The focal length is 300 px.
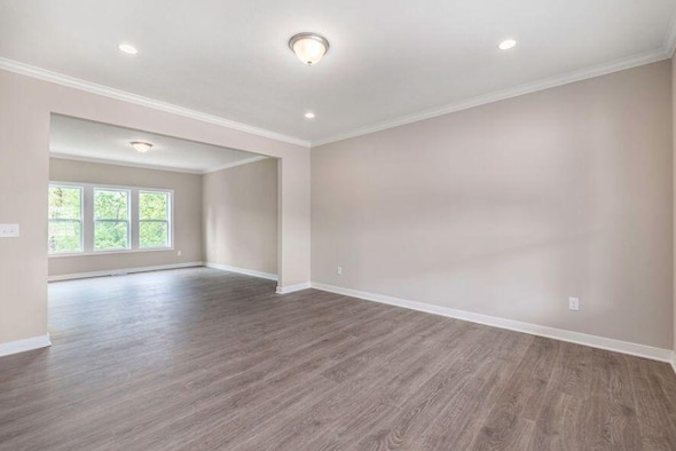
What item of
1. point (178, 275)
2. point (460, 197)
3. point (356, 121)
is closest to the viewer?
point (460, 197)

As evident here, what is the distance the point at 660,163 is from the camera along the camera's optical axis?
2.55 metres

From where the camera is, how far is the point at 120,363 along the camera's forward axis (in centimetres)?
273

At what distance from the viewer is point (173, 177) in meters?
8.33

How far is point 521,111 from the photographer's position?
3.30 m

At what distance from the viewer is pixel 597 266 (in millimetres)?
2843

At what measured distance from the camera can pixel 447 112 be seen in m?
3.89

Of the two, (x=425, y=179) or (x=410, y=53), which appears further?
(x=425, y=179)

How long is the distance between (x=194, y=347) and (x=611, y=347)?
400cm

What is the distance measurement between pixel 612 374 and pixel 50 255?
9.18m

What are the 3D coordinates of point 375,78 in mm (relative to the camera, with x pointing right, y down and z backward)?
(393, -1541, -3133)

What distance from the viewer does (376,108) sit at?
3.98m

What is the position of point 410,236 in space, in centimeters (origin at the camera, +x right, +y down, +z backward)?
(104, 15, -428)

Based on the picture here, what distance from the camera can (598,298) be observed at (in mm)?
2844

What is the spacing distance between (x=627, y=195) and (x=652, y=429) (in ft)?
6.37

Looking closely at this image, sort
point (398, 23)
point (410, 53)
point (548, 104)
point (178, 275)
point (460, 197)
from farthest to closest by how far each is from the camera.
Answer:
point (178, 275) → point (460, 197) → point (548, 104) → point (410, 53) → point (398, 23)

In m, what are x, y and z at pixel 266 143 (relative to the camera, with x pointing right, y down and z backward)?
(-1.18, -1.36, -5.04)

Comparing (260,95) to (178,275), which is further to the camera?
(178,275)

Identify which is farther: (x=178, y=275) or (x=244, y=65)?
(x=178, y=275)

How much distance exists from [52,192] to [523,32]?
28.5 feet

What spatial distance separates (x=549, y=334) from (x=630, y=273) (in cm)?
96

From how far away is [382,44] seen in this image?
2524mm

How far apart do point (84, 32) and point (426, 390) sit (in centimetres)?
384
